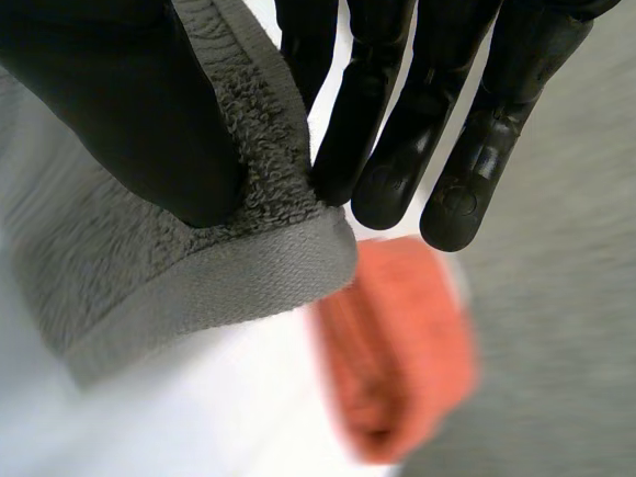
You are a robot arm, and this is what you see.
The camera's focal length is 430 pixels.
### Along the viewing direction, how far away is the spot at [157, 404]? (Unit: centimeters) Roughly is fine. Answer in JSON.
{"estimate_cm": 26}

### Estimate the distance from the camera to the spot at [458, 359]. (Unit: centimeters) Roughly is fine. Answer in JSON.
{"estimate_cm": 44}

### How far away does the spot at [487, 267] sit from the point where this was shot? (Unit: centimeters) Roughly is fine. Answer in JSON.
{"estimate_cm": 71}

